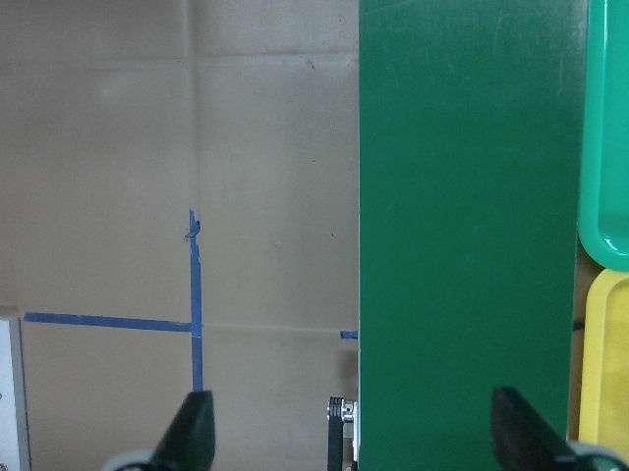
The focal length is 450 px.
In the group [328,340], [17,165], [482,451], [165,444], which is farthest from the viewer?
[17,165]

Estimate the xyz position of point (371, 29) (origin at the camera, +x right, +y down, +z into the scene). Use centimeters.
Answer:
(3.5, -13.9, 31.1)

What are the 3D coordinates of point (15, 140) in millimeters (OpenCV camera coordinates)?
(-299, -90, 443)

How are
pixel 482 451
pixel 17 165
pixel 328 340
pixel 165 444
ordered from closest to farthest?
pixel 165 444
pixel 482 451
pixel 328 340
pixel 17 165

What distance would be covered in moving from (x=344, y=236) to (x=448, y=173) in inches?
4.67

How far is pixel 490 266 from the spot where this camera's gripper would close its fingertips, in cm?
19.5

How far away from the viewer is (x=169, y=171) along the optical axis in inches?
16.60

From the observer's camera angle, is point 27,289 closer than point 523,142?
No

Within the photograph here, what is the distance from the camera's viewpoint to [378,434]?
34.1 centimetres

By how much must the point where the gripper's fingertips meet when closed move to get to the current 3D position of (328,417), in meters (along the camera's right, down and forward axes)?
(-0.004, 0.093, 0.216)

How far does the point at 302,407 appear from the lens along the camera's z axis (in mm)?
425

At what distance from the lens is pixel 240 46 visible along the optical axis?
399mm

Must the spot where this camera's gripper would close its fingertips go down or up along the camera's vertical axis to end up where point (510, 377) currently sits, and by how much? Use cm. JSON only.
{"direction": "down", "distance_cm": 4.3}

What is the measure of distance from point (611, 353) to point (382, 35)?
317mm

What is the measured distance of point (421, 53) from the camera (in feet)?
1.013

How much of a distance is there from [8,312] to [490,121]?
48.9 cm

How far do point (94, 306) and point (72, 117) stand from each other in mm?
185

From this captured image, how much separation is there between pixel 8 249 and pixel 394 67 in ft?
1.362

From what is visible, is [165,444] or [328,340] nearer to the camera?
[165,444]

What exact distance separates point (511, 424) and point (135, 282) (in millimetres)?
387

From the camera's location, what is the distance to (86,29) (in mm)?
420

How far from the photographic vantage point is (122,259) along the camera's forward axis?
438 millimetres

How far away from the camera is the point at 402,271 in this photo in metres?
0.326

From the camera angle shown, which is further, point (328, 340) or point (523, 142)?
point (328, 340)

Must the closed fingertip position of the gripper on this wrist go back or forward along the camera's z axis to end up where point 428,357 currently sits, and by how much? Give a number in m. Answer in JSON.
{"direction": "forward", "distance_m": 0.170}

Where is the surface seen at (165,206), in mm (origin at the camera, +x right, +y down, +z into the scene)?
(-145, -24, 426)

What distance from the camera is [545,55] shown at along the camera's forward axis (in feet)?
0.978
